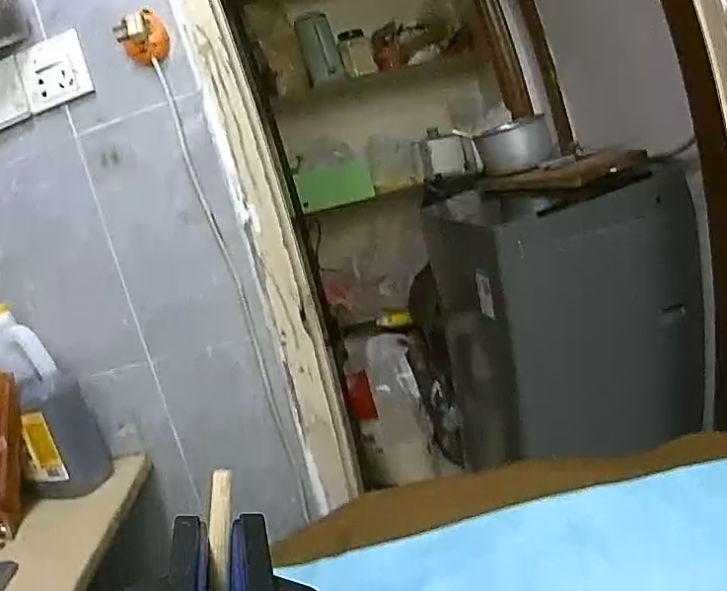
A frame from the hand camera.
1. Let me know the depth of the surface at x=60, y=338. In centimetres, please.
69.9 cm
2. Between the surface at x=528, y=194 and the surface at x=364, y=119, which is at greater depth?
The surface at x=364, y=119
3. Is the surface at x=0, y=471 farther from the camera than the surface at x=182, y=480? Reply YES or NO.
NO
